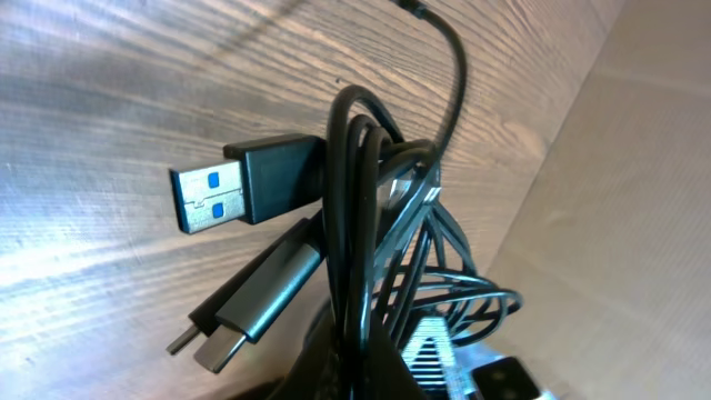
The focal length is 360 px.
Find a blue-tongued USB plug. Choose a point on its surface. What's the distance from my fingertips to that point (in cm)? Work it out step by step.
Where the fingertips would meet: pixel (353, 328), depth ≈ 9.5 cm
Blue-tongued USB plug: pixel (208, 193), depth ≈ 8.8 cm
Ahead = object depth − fingertip depth = 8.8 − 9.5 = -0.7 cm
Right of the fingertips ≈ -3.5 cm
Down from the fingertips ≈ -3.5 cm
Total distance = √(ahead² + right² + down²) = √((-0.7)² + (-3.5)² + (-3.5)²) = 5.0 cm
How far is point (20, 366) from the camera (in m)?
0.22
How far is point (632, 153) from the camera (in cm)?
63.2
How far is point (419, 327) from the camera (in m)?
0.22
